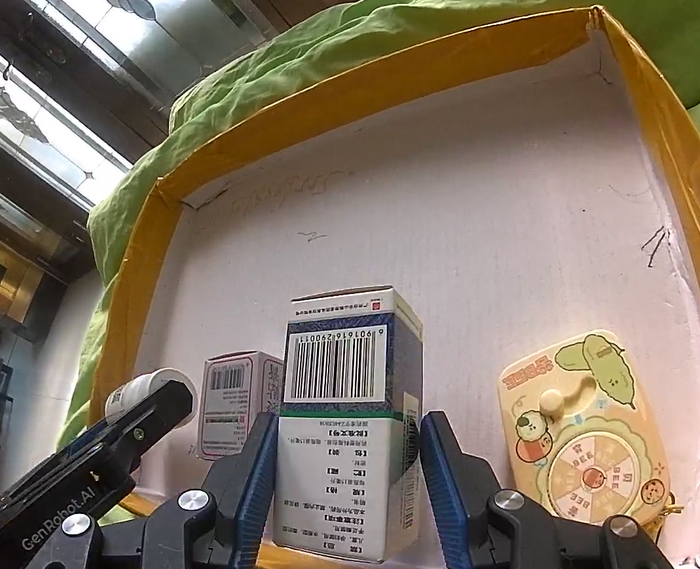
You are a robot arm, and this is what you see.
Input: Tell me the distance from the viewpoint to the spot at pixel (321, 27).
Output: Around 387 millimetres
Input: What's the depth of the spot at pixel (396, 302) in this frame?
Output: Around 110 millimetres
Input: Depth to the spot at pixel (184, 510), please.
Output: Around 67 millimetres
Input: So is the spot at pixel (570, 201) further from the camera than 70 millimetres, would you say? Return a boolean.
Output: True
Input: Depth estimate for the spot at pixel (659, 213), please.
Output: Around 121 millimetres
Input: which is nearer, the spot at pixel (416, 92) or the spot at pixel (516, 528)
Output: The spot at pixel (516, 528)
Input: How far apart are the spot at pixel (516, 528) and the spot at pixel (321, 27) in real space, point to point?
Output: Around 471 millimetres
